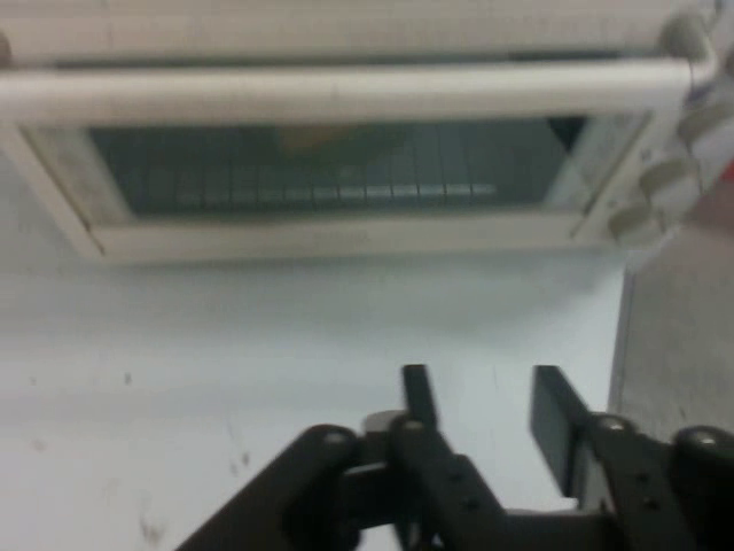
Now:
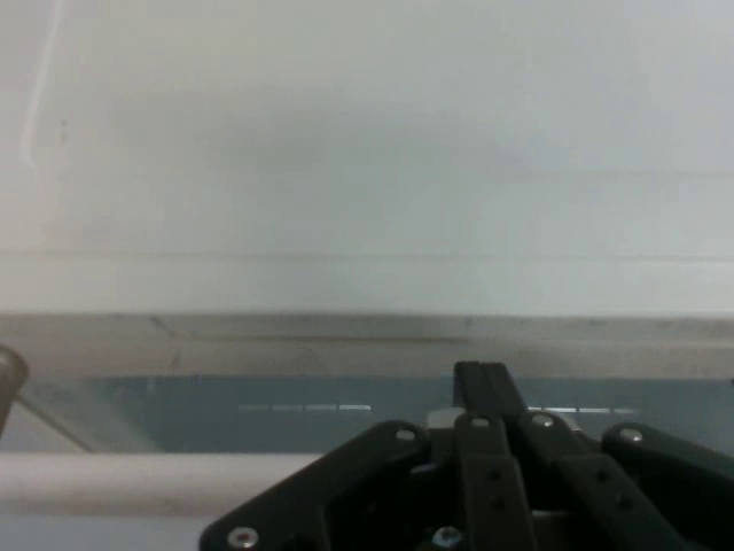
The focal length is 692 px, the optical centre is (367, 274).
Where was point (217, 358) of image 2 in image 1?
[138, 36]
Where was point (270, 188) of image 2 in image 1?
out of view
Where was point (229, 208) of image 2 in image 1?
out of view
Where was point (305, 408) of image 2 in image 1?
[231, 193]
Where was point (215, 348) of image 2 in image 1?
[135, 25]
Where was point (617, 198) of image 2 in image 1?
out of view
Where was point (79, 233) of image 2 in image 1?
out of view
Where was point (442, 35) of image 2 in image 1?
out of view
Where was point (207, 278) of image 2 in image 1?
out of view
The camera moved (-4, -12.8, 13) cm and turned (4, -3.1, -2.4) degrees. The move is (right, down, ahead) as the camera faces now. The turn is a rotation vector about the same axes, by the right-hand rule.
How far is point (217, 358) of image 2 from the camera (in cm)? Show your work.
Match in image 1: (138, 36)
Lens distortion: small
Corrected for the turn = (138, 36) rotated by (-4, 3.1, 2.4) degrees = (192, 84)
Shift in y = 84 - 358 = -274 px
Pixels from centre = 84 - 274 = -190 px
Depth = (focal length * move down - pixels from centre * move ahead) / shift = (692 * (-12.8) - (-190) * 13) / (-274) = (-8857.6 - (-2470)) / (-274) = -6387.6 / (-274) = 23.3 cm
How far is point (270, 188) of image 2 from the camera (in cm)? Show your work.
Match in image 1: out of view, so can't triangulate
Estimated depth: about 24.0 cm
